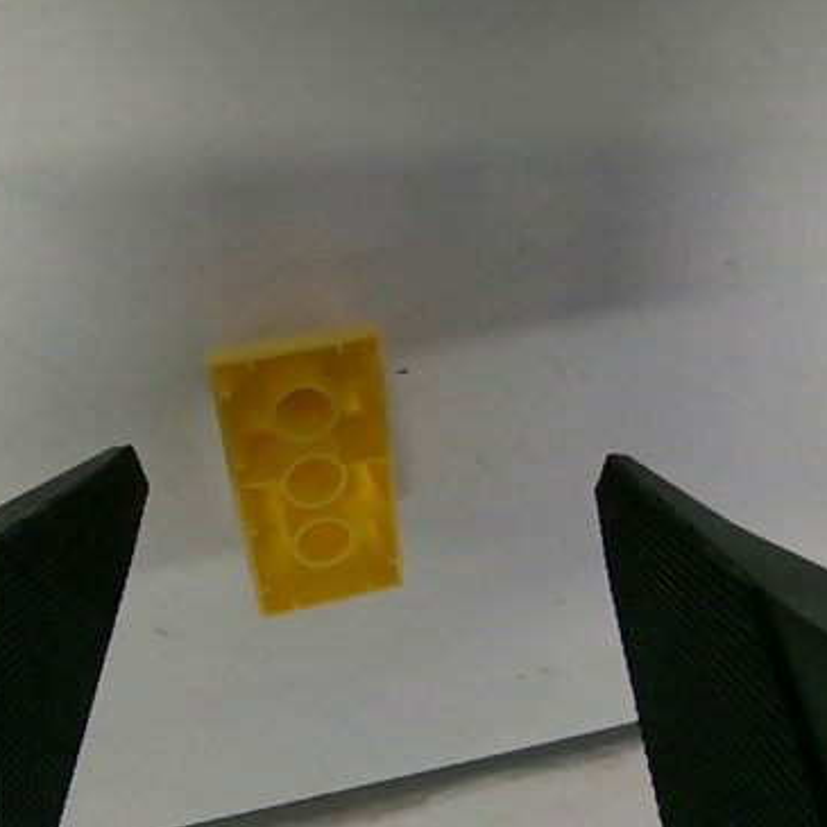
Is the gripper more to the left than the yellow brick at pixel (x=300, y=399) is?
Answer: No.
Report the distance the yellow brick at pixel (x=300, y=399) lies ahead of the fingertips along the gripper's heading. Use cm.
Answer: 2.2 centimeters.
